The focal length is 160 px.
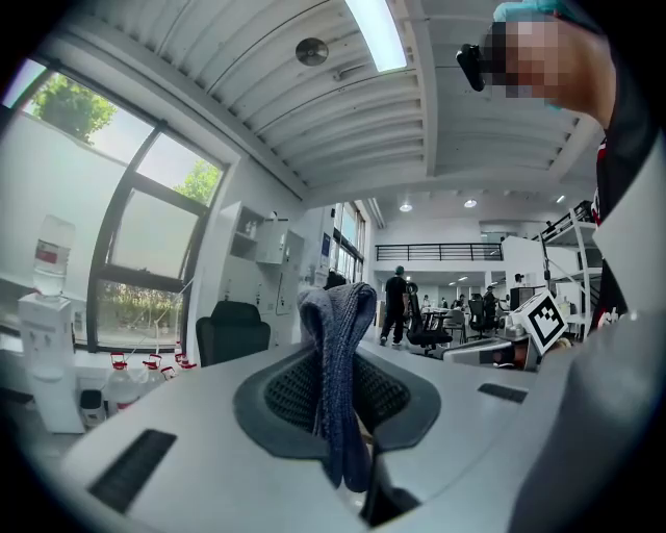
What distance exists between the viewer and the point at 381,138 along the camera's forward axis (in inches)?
58.40

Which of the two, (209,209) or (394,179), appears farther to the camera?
(394,179)

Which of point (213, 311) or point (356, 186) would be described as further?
point (356, 186)

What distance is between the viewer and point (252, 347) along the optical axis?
1020 millimetres

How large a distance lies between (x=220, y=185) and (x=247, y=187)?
34.3 cm

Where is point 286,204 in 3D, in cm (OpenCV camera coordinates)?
(-66.4, -90.8, 227.6)

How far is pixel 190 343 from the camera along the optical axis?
112.8 cm

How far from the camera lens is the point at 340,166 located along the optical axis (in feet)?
6.586

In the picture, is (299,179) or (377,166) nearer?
(377,166)

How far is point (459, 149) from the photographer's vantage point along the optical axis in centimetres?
128.9

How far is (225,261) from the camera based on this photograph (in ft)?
3.449

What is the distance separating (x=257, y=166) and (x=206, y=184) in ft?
2.211

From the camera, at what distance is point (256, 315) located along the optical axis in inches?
43.37

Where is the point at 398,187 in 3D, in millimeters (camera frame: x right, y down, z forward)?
(893, -1011, 1882)

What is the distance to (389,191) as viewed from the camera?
1.973 metres

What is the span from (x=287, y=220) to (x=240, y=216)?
43.0 cm

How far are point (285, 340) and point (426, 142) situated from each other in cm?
263.6
